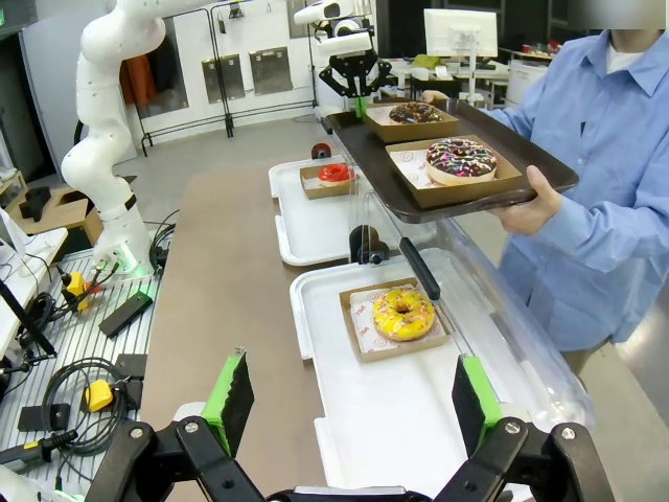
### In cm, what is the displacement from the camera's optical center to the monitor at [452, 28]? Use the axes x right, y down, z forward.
(75.5, -155.2, 215.3)

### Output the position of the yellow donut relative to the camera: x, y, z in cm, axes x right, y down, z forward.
(9.5, 8.2, 56.5)

